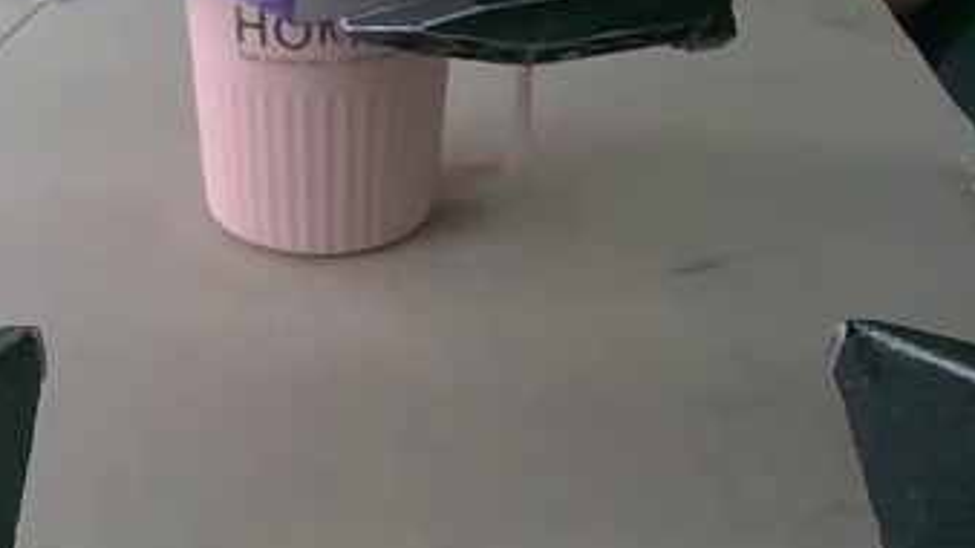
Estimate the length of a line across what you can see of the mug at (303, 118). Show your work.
Physical span ≈ 7.7 cm
Opposite edges: (197, 118), (442, 118)
Apparent span = 442 − 197 = 245 px
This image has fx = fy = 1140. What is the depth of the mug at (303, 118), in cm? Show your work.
Depth = focal length × physical span ÷ apparent span = 1140 × 7.7 ÷ 245 = 35.8 cm
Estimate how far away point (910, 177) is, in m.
0.415
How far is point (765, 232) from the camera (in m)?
0.380
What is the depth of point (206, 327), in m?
0.336
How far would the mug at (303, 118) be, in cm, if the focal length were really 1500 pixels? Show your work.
Depth = focal length × physical span ÷ apparent span = 1500 × 7.7 ÷ 245 = 47.1 cm
